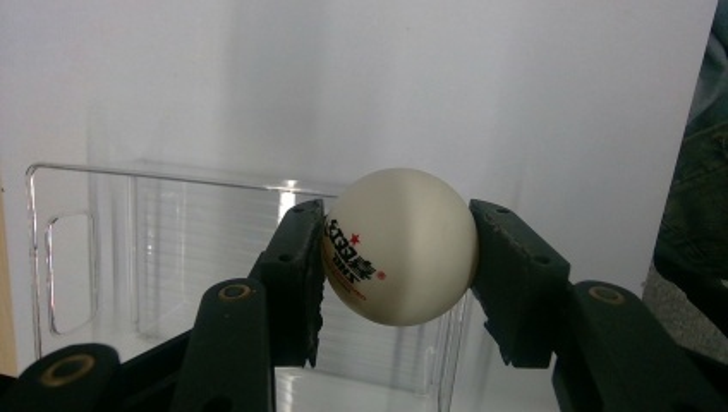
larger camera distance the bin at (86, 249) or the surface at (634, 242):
bin at (86, 249)
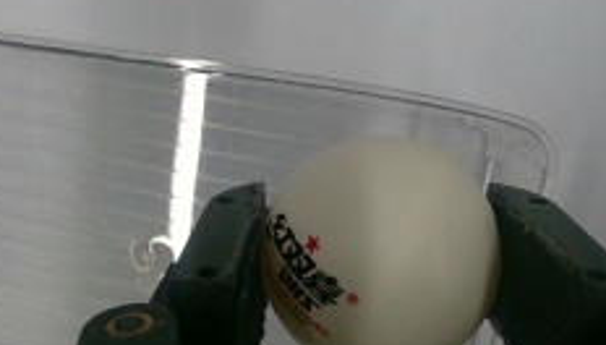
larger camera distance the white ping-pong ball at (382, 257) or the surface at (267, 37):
surface at (267, 37)
